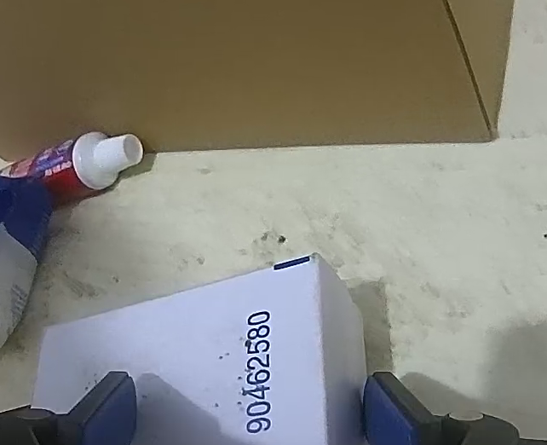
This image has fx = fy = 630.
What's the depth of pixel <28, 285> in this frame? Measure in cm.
Estimated at 28.7 centimetres.

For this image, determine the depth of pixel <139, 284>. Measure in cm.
Close to 26.1 centimetres.

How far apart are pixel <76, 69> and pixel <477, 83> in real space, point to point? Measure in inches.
Just about 6.5 inches.

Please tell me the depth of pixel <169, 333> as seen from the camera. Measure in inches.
Depth: 5.8 inches.

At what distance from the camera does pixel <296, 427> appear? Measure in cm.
Looks like 12.1 centimetres.

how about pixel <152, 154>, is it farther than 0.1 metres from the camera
yes

